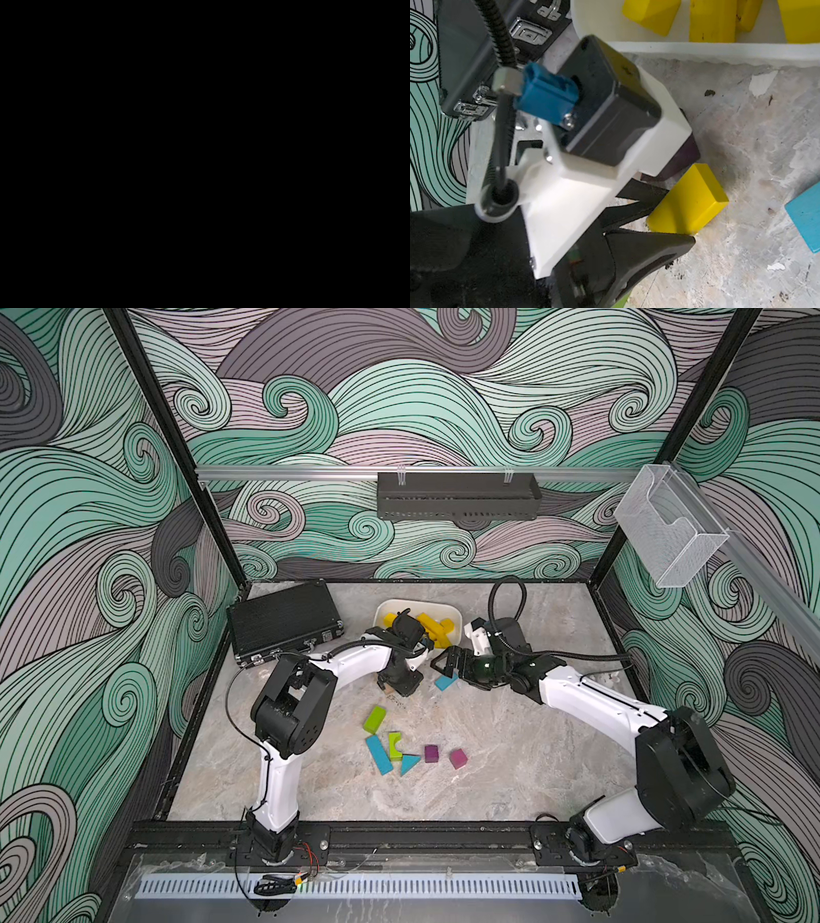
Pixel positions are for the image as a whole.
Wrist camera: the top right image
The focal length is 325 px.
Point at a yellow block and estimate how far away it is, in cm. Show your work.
Location: (688, 199)
Opposite edges: (671, 189), (706, 225)
Size in pixels = √((706 - 671)² + (225 - 189)²) = 50 px
Physical size ≈ 3.1 cm
Depth = focal length · physical size / size in pixels = 325 · 3.1 / 50 = 20.1 cm
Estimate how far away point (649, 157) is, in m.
0.124
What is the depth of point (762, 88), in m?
0.218
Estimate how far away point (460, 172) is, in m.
0.646
